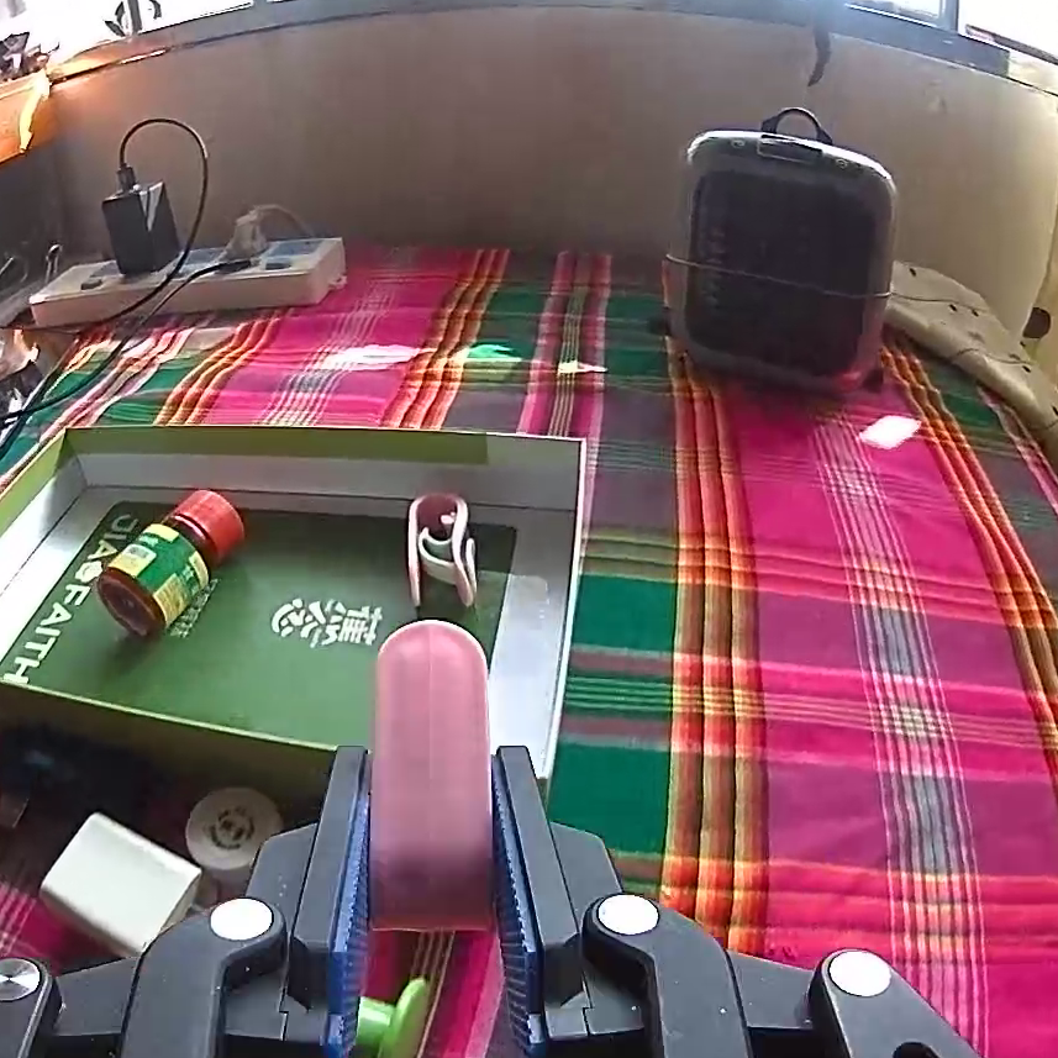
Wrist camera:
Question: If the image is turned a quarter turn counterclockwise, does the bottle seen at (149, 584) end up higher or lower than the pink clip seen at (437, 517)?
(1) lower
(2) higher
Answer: (1) lower

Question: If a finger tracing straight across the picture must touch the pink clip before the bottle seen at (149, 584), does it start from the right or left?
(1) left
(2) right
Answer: (2) right

